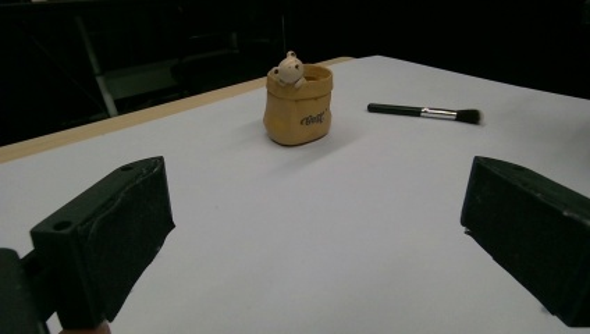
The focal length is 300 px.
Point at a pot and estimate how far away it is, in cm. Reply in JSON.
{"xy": [298, 105], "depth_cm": 33.8}
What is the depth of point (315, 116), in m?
0.352
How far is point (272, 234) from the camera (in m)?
0.250
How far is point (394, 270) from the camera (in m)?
0.220
